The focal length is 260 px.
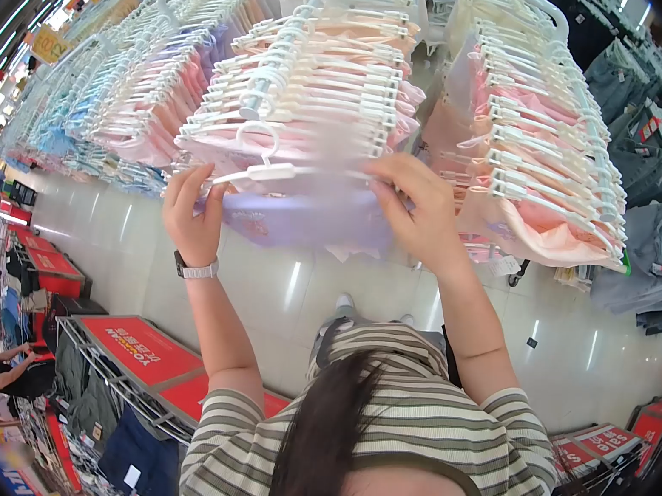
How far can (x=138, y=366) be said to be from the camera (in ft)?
3.043

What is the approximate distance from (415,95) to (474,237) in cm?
39.7

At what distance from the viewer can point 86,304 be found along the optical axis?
68.20 inches

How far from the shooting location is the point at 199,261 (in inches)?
11.16

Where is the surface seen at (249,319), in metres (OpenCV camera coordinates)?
(-0.520, 0.457, 1.573)

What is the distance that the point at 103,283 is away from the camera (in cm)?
189.7

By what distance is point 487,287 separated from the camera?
1.308 m

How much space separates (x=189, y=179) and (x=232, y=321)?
0.713 ft

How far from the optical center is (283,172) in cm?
23.8

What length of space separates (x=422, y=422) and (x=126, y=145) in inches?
24.97

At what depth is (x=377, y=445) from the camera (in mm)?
177

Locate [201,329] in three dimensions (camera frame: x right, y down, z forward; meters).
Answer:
(-0.181, 0.115, 0.324)

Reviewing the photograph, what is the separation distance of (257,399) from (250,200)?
0.922ft

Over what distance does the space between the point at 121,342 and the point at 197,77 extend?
54.99 inches

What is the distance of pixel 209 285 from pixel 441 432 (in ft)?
1.042

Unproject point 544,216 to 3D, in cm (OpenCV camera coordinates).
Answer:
(28.7, -4.1, 26.2)

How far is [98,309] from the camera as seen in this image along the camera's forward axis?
181.6 cm

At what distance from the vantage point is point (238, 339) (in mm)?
366
